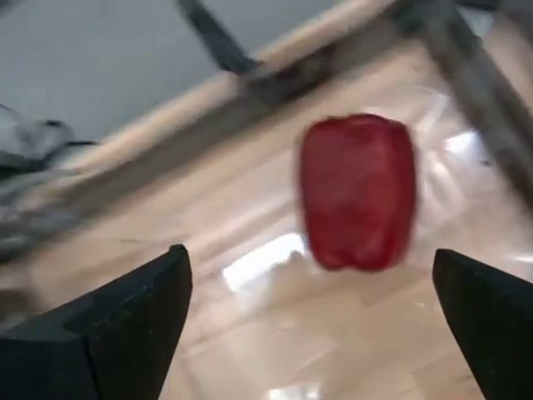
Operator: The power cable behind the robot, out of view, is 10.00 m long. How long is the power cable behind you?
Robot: 10.00 m
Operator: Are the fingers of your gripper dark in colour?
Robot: Yes, they are.
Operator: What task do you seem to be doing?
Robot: I seem to be reaching to pick up a red object from a shiny, light brown surface.
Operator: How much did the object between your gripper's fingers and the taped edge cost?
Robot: Can't tell from a photo.
Operator: How close are the fingertips to the spot at column 355, row 193, distance-wise? No need to be exact.
Robot: 84 millimetres
